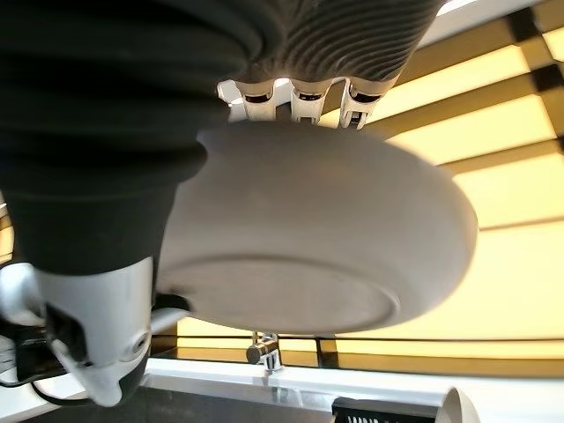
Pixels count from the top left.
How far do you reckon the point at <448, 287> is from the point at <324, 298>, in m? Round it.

0.07 m

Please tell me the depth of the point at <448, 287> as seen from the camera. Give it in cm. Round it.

16 cm

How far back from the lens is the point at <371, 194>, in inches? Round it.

5 in

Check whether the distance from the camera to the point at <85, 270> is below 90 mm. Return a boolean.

True

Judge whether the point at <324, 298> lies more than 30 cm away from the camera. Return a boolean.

False

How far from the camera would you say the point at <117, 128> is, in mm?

50 mm

